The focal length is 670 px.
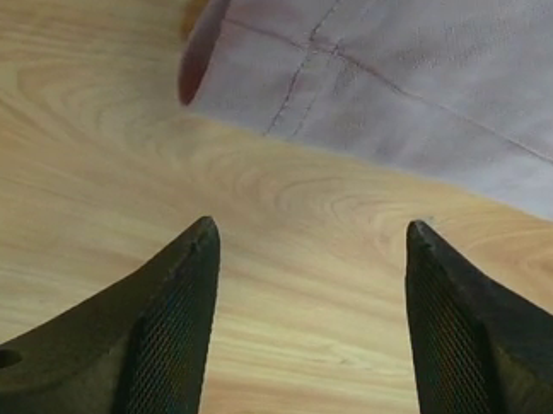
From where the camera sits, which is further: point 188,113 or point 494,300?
point 188,113

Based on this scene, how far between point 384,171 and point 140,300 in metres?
0.09

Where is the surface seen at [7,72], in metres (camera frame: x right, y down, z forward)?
(-0.055, -0.028, 0.137)

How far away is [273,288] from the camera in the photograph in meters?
0.22

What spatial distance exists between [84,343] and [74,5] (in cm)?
7.0

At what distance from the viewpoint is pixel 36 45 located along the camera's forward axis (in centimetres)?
13.2

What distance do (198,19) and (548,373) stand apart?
92 mm

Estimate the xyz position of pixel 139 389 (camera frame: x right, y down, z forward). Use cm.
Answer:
(-1.7, 2.3, 8.6)

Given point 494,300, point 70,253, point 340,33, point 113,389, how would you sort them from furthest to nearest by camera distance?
1. point 70,253
2. point 340,33
3. point 494,300
4. point 113,389

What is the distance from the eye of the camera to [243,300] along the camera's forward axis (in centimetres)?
22.5

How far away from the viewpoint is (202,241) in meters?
0.13

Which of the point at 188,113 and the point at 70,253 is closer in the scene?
the point at 188,113

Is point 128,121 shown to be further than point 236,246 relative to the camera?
No

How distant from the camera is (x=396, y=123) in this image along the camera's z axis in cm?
16.0

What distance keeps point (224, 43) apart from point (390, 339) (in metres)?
0.16

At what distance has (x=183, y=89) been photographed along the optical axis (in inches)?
5.69

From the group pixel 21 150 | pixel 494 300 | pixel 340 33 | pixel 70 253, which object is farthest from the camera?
pixel 70 253

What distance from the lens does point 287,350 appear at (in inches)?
10.27

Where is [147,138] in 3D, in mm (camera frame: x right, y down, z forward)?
(-30, -16, 157)

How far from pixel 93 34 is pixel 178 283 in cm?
5.5

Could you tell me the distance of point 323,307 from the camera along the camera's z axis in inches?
9.25

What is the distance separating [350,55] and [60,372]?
9.3cm

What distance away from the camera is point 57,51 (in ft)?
0.44
